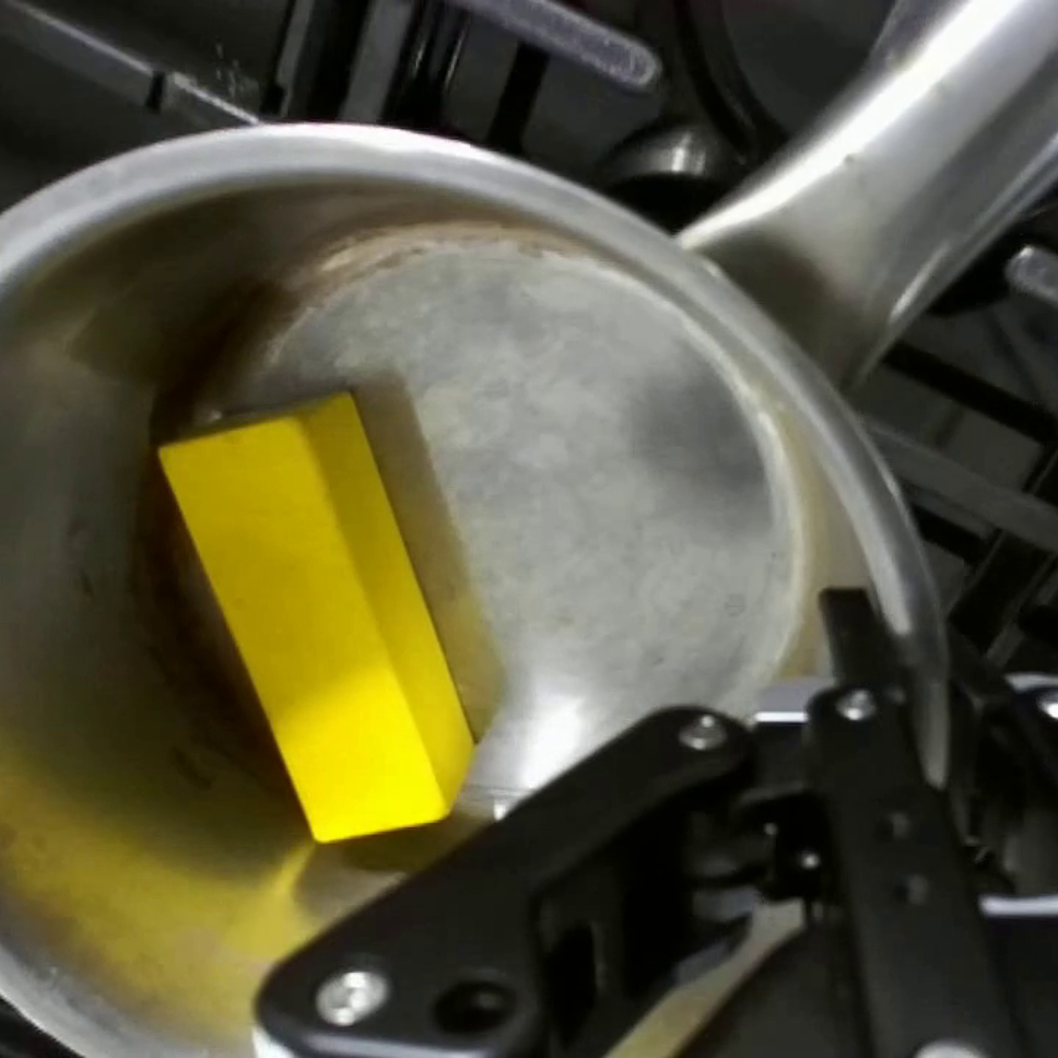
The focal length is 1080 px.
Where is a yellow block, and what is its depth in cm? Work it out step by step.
Pixel: (315, 616)
Endpoints: (254, 421), (399, 829)
Apparent size = sqrt((399 - 254)^2 + (829 - 421)^2) = 433 px
Physical size: about 8.4 cm
Distance = focal length * physical size / apparent size = 1080 * 8.4 / 433 = 21.0 cm
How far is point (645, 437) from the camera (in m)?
0.214
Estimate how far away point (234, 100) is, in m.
0.246
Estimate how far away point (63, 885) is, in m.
0.190
